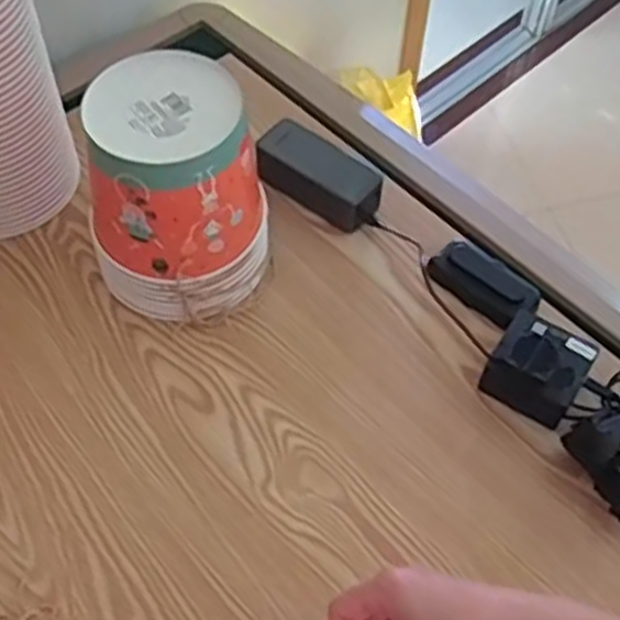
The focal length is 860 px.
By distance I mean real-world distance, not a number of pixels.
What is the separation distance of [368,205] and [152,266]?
0.799 feet

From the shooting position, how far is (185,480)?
2.345ft

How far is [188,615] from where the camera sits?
65.4 cm

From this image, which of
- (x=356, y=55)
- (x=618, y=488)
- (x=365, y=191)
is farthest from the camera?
(x=356, y=55)

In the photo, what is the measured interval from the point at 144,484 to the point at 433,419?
25.6 centimetres

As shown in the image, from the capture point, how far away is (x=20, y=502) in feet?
2.29

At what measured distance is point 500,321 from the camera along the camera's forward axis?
0.81m

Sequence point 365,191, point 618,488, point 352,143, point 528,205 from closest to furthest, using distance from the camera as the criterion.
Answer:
point 618,488 → point 365,191 → point 352,143 → point 528,205

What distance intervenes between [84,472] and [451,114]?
189.1cm

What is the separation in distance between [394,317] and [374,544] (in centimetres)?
22.3

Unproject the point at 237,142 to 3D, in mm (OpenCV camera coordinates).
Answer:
(-58, -135, 686)

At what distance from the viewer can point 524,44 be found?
232.2cm

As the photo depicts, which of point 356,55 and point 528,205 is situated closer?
point 356,55

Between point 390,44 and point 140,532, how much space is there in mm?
1111

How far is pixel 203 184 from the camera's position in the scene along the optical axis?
0.68 m

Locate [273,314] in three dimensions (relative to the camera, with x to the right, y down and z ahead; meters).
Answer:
(-0.035, 0.005, 0.812)

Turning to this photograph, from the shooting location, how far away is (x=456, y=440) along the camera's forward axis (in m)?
0.74

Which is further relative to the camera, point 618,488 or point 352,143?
point 352,143

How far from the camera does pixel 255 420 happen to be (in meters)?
0.75

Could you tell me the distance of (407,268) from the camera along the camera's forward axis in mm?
844

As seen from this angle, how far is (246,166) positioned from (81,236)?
0.23 meters

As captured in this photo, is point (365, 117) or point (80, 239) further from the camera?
point (365, 117)

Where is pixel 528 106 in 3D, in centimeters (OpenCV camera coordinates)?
(52.9, -49.5, 209.9)
